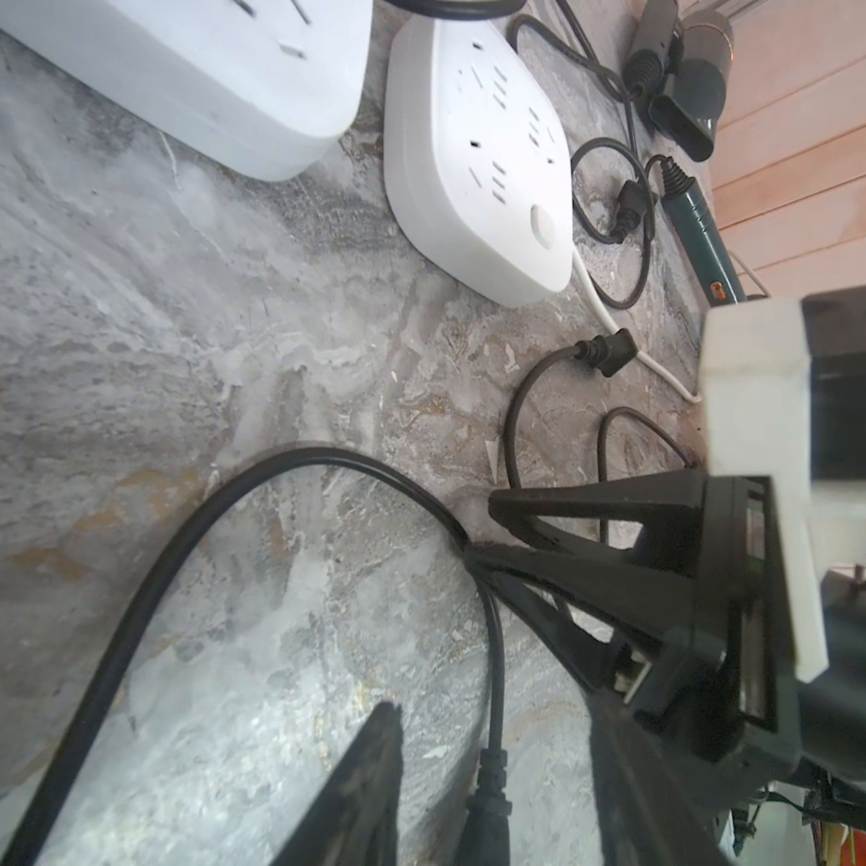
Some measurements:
[INFO] Wrist image vertical direction from the gripper's centerline for the black plug at (484, 795): down
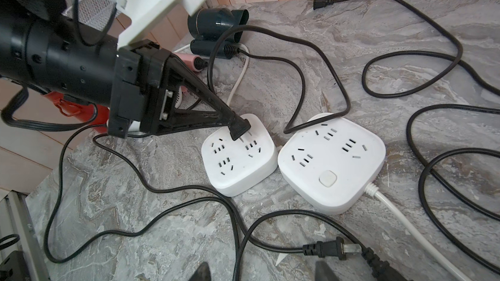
[INFO] Wrist image vertical direction from the gripper's centerline for the black plug at (238, 130): up
